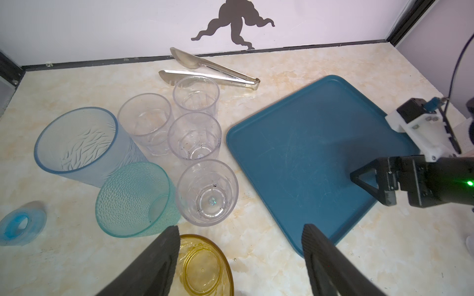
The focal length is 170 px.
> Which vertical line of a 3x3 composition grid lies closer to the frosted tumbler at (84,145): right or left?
left
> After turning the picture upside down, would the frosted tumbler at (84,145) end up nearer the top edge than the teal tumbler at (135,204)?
no
